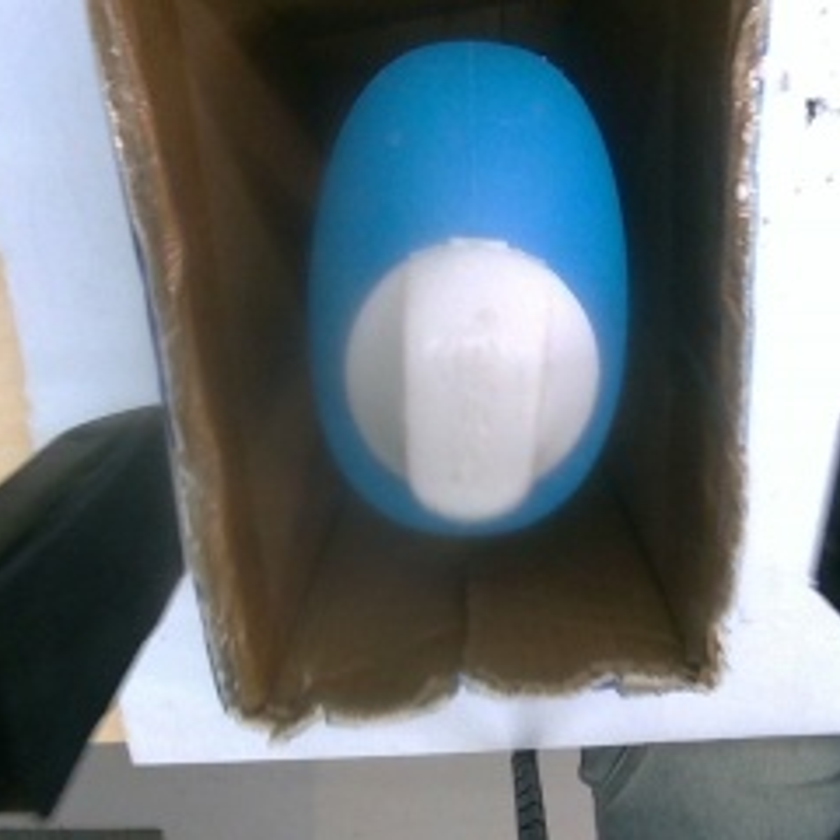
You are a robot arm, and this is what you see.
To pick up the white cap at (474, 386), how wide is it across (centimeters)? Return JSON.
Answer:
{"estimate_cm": 3.1}
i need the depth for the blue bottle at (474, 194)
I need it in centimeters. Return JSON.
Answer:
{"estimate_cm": 10.2}
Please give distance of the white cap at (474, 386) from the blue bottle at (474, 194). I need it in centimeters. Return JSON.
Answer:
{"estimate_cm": 2.9}
